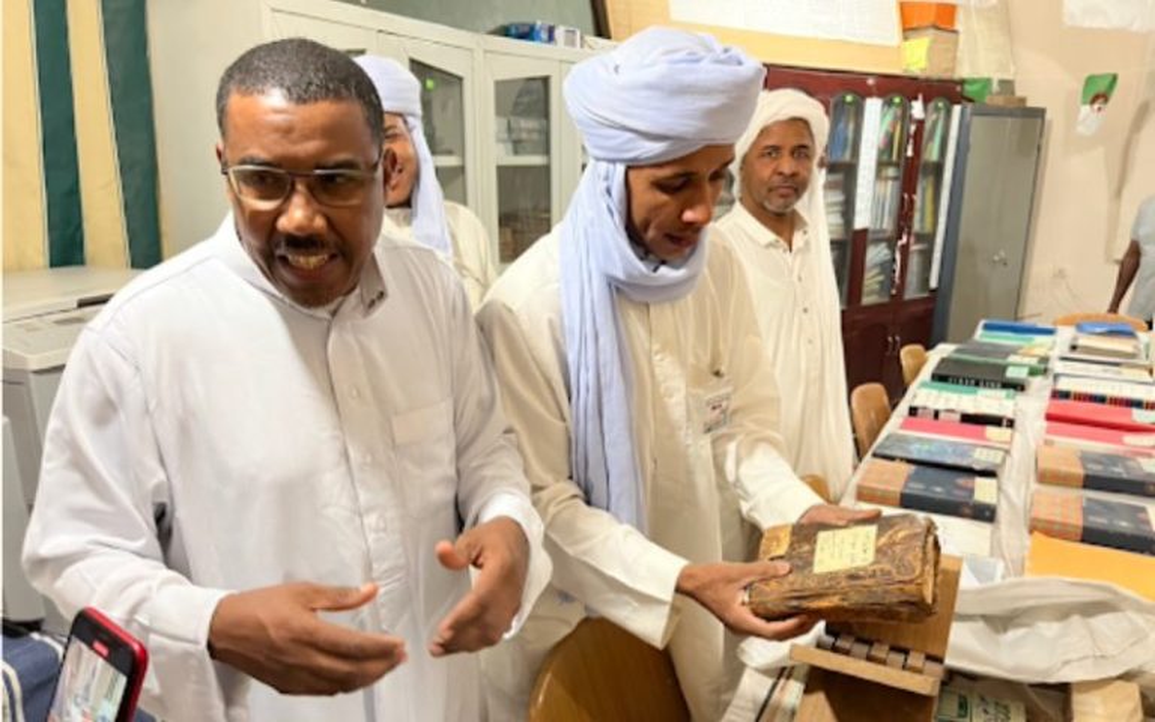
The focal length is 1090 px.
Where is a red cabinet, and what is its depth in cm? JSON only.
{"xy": [880, 205], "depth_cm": 434.4}
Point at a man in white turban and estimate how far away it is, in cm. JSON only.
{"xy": [793, 277], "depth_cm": 247.7}
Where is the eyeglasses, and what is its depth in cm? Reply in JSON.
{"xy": [283, 184], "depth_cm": 113.0}
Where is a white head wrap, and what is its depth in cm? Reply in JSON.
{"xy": [596, 244], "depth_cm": 145.4}
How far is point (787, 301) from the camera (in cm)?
244.7
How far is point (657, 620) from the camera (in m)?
1.370
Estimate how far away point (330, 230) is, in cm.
115.1
